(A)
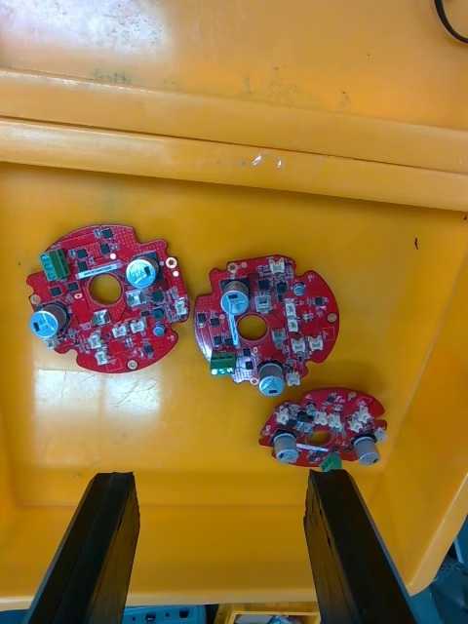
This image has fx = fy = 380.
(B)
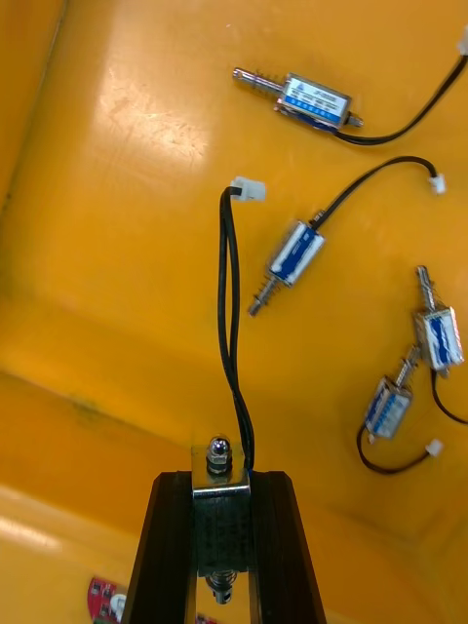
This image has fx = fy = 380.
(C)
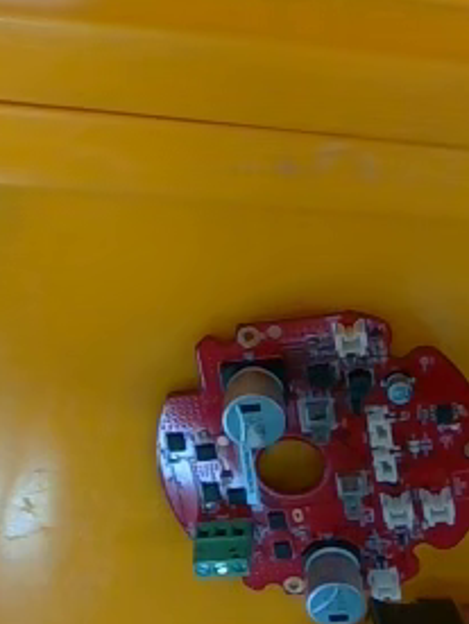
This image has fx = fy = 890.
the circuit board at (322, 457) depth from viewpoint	25.6 cm.
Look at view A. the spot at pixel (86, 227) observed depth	21.7 cm.
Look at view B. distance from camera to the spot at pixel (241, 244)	19.6 cm.
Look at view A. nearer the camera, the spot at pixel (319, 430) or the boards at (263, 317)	The boards at (263, 317).
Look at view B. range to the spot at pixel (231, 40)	17.0 cm.
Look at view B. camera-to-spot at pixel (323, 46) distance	17.0 cm.
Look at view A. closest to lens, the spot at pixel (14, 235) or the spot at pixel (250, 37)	The spot at pixel (250, 37).
